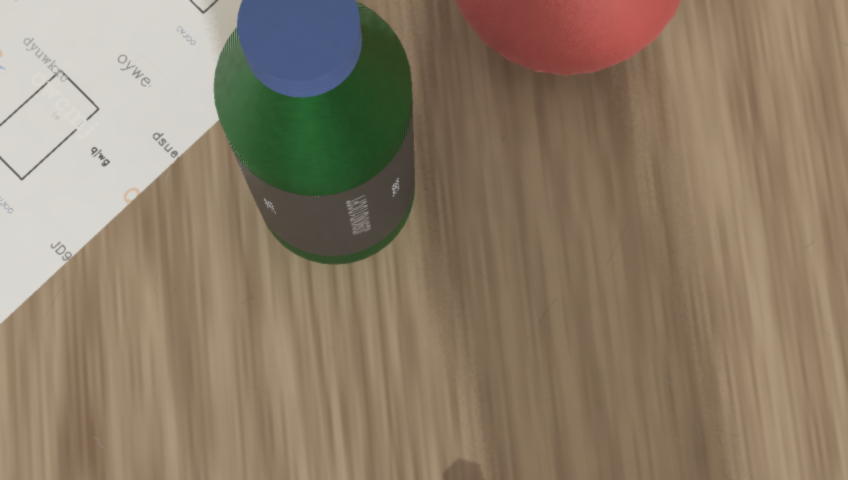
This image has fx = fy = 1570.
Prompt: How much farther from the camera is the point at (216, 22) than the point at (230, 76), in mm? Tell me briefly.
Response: Approximately 138 millimetres.

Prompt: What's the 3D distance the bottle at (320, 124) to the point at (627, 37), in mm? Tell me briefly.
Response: Close to 136 millimetres.

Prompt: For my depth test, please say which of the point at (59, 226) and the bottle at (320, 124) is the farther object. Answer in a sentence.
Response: The point at (59, 226) is further.

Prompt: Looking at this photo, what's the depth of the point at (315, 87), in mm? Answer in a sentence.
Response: The camera is 388 millimetres from the point at (315, 87).

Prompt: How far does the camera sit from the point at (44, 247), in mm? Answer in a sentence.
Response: I'd estimate 539 millimetres.

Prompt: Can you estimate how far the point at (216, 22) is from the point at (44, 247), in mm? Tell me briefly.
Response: Close to 99 millimetres.

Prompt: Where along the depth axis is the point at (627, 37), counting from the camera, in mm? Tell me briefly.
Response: Somewhere near 502 millimetres.

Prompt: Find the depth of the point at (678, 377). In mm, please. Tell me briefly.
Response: 529 millimetres, roughly.

